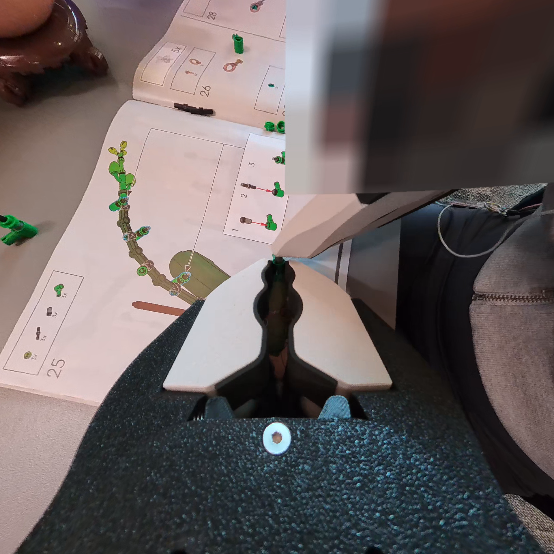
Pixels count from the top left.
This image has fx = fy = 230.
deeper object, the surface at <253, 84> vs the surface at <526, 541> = surface at <253, 84>
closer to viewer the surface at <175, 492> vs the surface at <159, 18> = surface at <175, 492>
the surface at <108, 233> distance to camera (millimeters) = 146
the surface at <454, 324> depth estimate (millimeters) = 235
